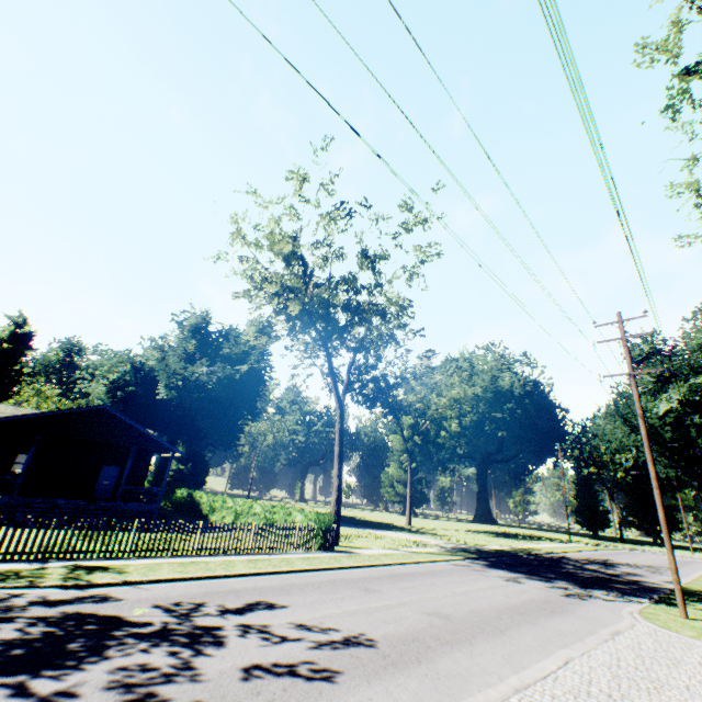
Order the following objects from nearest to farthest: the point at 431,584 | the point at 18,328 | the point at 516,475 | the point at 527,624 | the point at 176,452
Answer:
the point at 527,624
the point at 431,584
the point at 176,452
the point at 18,328
the point at 516,475

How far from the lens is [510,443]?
7625 centimetres

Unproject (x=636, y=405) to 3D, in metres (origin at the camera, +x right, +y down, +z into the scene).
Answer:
(12.11, 2.30, 14.88)

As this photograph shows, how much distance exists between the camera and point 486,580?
15414 mm

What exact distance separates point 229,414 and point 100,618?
32975 millimetres

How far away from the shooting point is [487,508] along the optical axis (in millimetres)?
71750

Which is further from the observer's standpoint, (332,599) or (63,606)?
(332,599)

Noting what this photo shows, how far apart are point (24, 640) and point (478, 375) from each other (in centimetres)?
6839

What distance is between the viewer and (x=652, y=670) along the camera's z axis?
748 centimetres

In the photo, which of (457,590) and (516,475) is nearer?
(457,590)

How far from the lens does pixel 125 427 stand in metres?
23.2

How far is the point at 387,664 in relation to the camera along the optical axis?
263 inches

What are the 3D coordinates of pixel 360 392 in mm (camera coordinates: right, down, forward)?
(723, 3190, 27219)

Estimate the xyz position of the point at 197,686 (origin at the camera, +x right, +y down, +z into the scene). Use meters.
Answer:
(-2.34, 5.12, 5.37)

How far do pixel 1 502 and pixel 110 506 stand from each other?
198 inches

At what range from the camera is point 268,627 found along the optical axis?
7.83m

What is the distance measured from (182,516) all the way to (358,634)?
85.4ft

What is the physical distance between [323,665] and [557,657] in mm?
5394

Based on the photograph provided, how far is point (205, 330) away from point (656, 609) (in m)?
43.5

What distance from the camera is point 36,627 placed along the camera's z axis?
264 inches

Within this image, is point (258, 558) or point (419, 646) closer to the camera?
point (419, 646)

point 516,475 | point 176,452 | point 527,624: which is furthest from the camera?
point 516,475

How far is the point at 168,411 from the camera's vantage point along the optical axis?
4112 centimetres
